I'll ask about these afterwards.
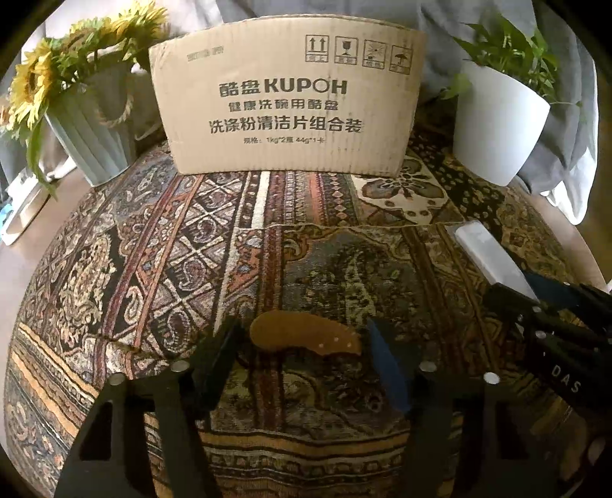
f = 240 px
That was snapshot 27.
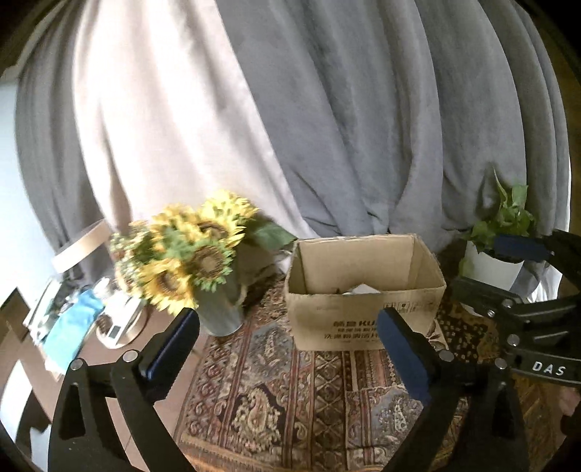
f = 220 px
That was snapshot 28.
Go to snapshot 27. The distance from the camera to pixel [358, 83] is 5.5 inches.
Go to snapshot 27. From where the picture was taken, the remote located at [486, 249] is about 5.6 inches away.
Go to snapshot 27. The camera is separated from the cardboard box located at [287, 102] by 6.2 inches.
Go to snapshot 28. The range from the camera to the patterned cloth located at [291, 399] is 11.5 inches.
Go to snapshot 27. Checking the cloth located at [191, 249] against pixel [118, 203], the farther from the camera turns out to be pixel [118, 203].
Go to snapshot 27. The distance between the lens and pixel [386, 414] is 3.6 inches.
